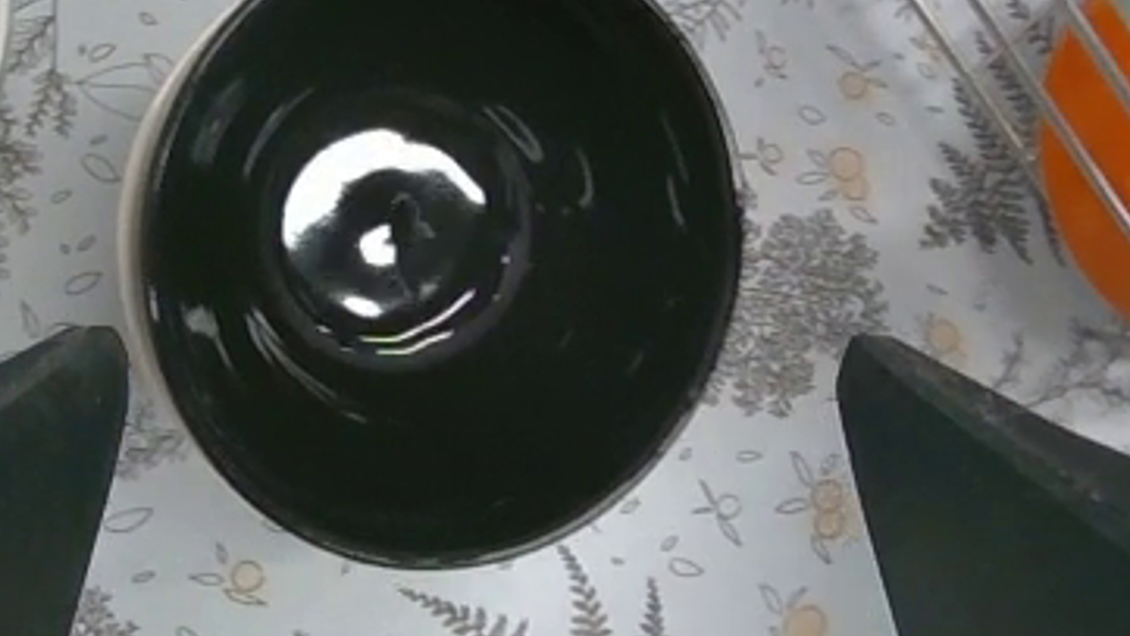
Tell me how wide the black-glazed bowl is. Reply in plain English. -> It's about 0.110m across.
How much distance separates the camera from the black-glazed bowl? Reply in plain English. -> 0.256m, roughly.
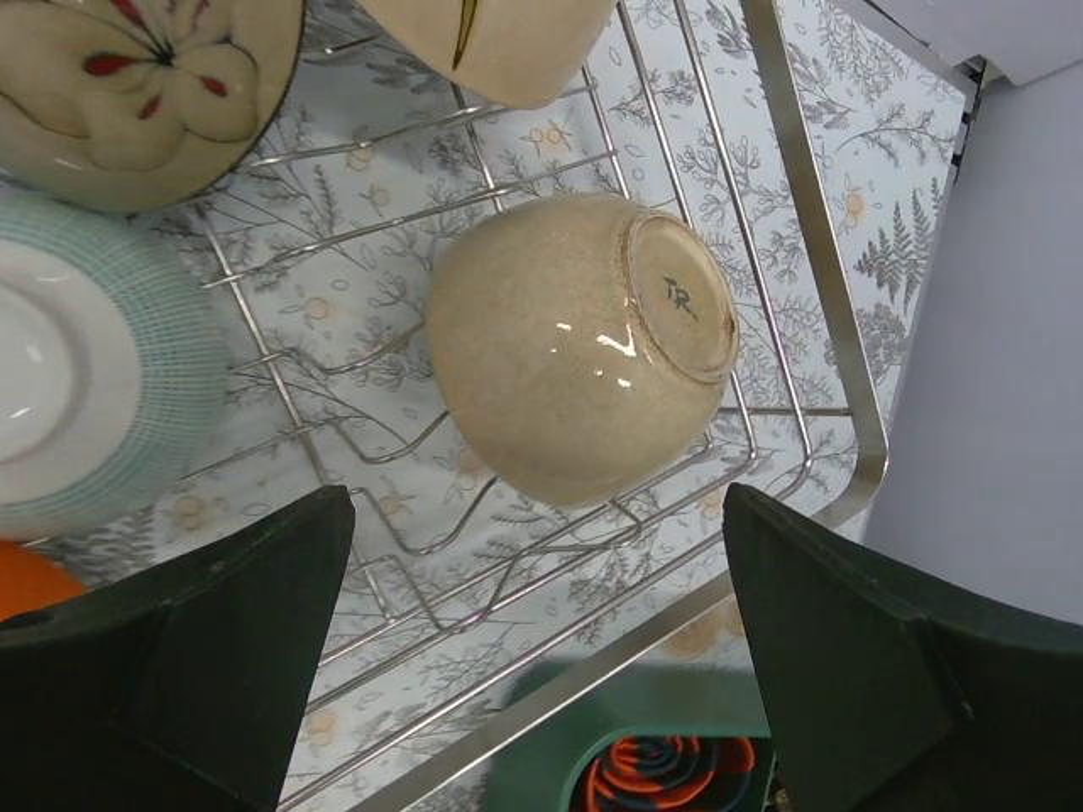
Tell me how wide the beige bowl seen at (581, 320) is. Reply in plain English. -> It's about 0.103m across.
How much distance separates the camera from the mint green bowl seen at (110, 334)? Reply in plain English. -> 0.184m, roughly.
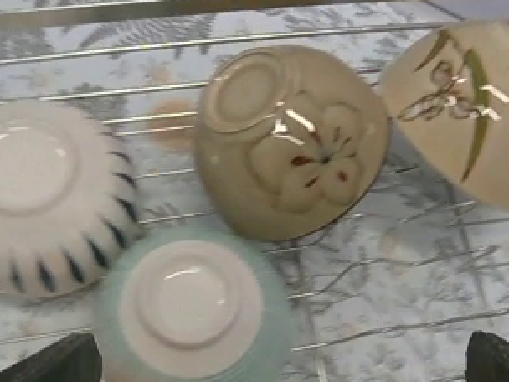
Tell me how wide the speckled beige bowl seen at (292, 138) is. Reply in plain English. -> It's about 0.100m across.
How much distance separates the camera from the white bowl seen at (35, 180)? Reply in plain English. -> 0.330m, roughly.
